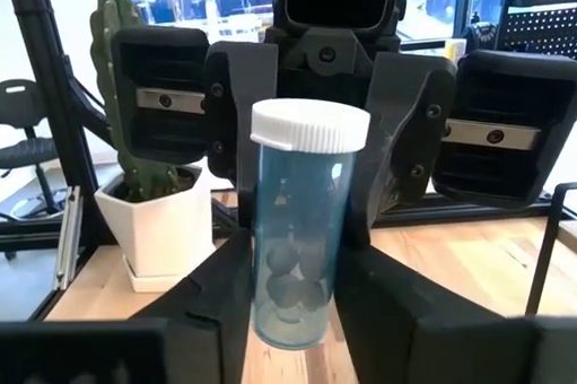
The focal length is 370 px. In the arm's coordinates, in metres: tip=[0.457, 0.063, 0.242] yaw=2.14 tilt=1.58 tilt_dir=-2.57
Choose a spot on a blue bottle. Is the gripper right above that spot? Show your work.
Blue bottle: at (307, 131)
Where the gripper would land: (297, 243)
Gap right in the image ≈ 0.002 m
Gap up in the image ≈ -0.019 m (as if seen from straight overhead; perspective puts the point's pixel above the landing spot)
Image right, in the arm's axes = (cos(yaw), sin(yaw)) = (cos(2.14), sin(2.14)) = (-0.539, 0.842)
Image up, in the arm's axes = (-sin(yaw), cos(yaw)) = (-0.842, -0.539)
Move = gap right · image right + gap up · image up = 0.002 · (-0.539, 0.842) + (-0.019) · (-0.842, -0.539) = (0.015, 0.012) m
Target = tip + move = (0.457, 0.063) + (0.015, 0.012) = (0.472, 0.075) m
Length of the move = √(0.015² + 0.012²) = 0.019 m
Lined up (within 0.02 m)? 0.019 < 0.02, so yes
